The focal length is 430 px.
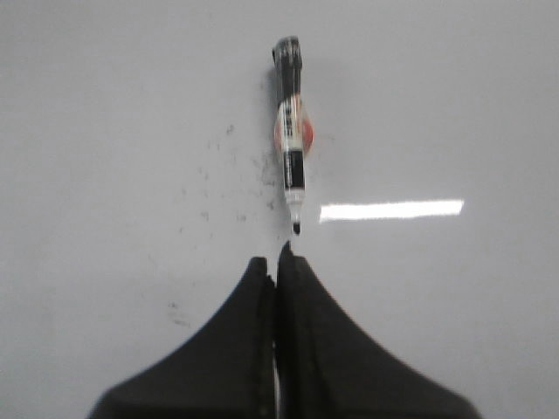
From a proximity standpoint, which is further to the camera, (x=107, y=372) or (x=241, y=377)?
(x=107, y=372)

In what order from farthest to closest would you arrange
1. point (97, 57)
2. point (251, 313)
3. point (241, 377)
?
point (97, 57) → point (251, 313) → point (241, 377)

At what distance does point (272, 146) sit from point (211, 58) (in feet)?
0.279

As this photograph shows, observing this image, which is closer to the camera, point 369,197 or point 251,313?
point 251,313

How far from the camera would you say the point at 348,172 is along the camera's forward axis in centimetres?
32.7

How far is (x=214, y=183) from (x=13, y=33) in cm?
20.4

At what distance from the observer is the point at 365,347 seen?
76mm

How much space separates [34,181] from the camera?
333 millimetres

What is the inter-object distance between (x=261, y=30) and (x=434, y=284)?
23.5cm

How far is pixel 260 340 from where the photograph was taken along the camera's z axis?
0.079 metres

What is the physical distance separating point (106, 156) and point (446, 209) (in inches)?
10.32

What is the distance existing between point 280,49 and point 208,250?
158mm

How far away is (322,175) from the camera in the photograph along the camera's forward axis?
32.8cm

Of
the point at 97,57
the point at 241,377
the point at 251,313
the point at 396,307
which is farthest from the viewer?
the point at 97,57

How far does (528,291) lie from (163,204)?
27.7 centimetres

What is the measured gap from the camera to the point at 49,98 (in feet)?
1.116

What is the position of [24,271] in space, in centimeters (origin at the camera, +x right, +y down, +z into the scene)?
(-19.3, 6.2, 32.5)

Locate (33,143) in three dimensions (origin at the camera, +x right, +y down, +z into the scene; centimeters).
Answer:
(-19.2, -3.6, 33.6)

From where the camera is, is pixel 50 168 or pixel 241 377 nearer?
pixel 241 377

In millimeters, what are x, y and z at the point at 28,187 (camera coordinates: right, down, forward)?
(-194, -2, 333)

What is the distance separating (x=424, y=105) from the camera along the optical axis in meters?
0.331

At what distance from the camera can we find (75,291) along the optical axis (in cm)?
32.3

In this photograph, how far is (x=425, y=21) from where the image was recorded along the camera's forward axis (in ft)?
1.105
